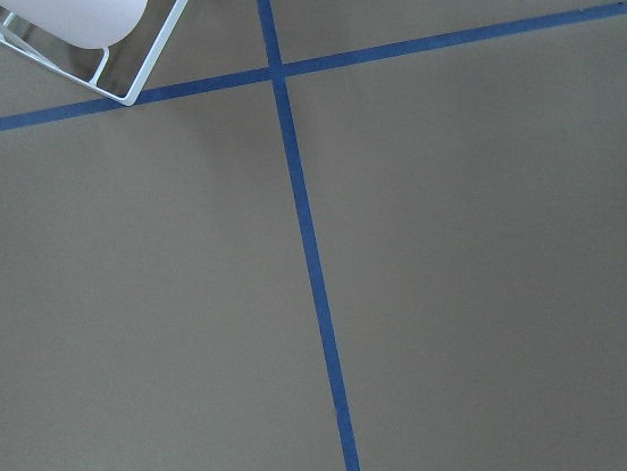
If I'm looking through this camera, how far away is the spot at (126, 412)? 38.4 centimeters
Need depth of the spot at (366, 85) from the camera. 39.6 centimeters
What is the Euclidean distance between the spot at (366, 85) and the spot at (197, 254)? 17.7 centimeters
Report the point-to-point distance between the spot at (568, 58) and the spot at (347, 354). 27.7 centimeters
